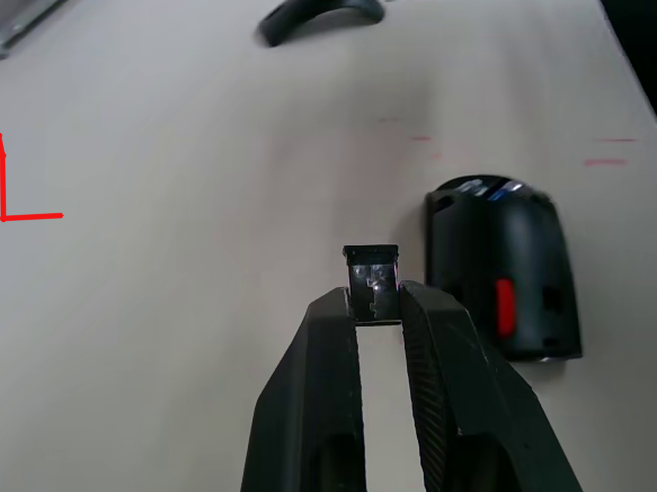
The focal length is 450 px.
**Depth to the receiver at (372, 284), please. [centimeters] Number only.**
10

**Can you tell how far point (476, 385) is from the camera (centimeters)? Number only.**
6

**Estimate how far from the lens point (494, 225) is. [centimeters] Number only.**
18

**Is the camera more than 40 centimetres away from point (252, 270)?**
no

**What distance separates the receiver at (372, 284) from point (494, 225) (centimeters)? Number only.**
10

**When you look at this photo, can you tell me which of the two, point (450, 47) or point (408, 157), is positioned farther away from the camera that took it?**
point (450, 47)

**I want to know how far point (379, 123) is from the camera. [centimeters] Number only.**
29

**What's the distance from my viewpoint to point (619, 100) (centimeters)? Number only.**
27

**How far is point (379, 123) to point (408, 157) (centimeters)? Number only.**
4

